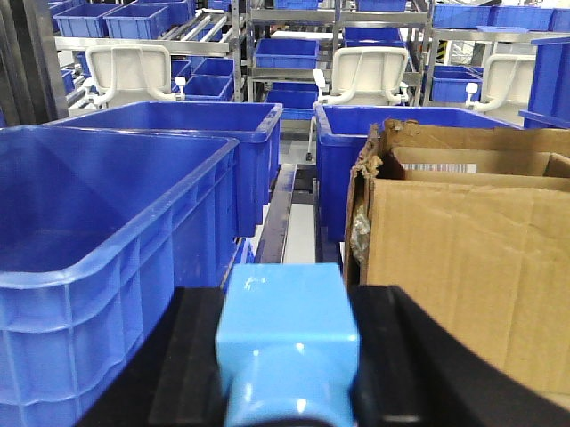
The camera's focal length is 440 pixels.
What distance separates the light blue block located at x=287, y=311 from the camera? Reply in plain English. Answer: The camera sees the light blue block located at x=287, y=311 at a depth of 9 centimetres.
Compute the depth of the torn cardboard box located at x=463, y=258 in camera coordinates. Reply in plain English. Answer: The camera is separated from the torn cardboard box located at x=463, y=258 by 32 centimetres.
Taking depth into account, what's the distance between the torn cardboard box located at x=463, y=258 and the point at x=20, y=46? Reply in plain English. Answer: Straight-line distance, the torn cardboard box located at x=463, y=258 to the point at x=20, y=46: 77 centimetres.
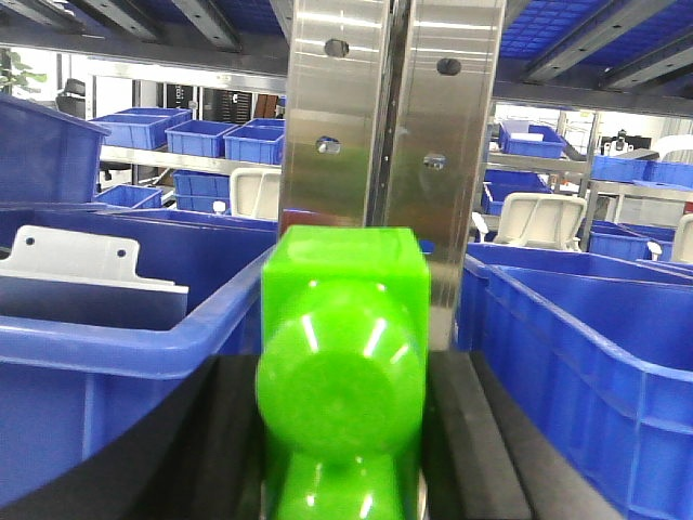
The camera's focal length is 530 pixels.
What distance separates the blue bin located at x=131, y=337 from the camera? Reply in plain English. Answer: The camera sees the blue bin located at x=131, y=337 at a depth of 20 centimetres.
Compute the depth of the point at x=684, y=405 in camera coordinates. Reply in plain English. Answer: The camera is separated from the point at x=684, y=405 by 26 centimetres.
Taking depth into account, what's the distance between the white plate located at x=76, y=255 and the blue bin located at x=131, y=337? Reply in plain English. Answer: Straight-line distance, the white plate located at x=76, y=255 to the blue bin located at x=131, y=337: 5 centimetres.
